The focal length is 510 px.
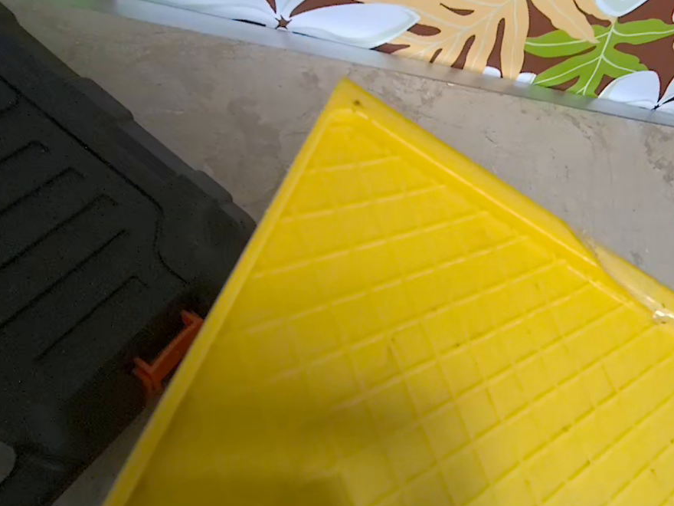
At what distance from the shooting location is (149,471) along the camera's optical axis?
92 mm

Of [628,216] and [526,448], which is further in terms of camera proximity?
[628,216]

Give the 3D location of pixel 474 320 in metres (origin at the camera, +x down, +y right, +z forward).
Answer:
(0.016, 0.034, 0.123)

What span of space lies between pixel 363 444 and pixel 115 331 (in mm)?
170

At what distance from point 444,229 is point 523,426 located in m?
0.050

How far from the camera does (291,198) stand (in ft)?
0.395

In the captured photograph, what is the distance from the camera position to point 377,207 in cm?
12.9

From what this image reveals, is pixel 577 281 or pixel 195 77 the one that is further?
pixel 195 77

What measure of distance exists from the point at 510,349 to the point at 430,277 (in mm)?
27

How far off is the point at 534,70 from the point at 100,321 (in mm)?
483

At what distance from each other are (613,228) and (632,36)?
8.11 inches

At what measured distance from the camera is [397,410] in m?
0.108

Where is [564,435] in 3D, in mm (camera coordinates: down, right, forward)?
(43, 56, 116)

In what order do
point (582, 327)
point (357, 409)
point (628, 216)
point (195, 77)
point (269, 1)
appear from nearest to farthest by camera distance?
point (357, 409) < point (582, 327) < point (195, 77) < point (269, 1) < point (628, 216)

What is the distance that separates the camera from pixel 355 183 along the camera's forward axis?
0.426ft

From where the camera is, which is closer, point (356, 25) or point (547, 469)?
point (547, 469)

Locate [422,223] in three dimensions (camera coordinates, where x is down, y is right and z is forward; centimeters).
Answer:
(-0.7, 2.2, 13.1)

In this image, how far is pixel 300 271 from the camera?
11.5 centimetres

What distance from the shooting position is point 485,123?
0.484 meters

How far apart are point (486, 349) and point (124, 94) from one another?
332mm

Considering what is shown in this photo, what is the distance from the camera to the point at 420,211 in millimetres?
132

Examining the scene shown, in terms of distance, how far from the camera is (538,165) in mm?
483

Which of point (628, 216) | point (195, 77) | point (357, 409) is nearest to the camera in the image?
point (357, 409)
